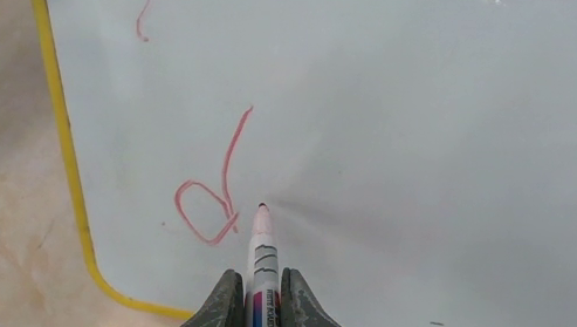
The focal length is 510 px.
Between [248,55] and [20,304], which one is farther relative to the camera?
[20,304]

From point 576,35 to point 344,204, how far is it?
0.099m

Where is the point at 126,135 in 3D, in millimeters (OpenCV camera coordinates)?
(-69, -12, 217)

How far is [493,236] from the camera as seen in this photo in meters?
0.198

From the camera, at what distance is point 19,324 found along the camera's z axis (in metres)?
0.291

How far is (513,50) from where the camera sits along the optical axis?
0.170m

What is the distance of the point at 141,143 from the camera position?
0.217m

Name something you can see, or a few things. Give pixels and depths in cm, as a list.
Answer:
- board [439,137]: 18.7 cm
- white marker [261,279]: 14.5 cm

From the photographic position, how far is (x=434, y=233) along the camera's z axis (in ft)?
0.666

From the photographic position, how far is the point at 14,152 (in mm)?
350

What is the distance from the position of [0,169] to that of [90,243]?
145mm

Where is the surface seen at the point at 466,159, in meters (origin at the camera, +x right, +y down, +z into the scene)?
(0.065, -0.001, 0.188)

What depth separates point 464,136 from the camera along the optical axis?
18.5 centimetres

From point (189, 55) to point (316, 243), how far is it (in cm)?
9.3

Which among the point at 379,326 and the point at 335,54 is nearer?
the point at 335,54

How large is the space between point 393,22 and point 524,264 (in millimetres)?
108

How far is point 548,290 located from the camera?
20.1 centimetres

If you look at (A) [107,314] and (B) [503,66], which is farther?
(A) [107,314]
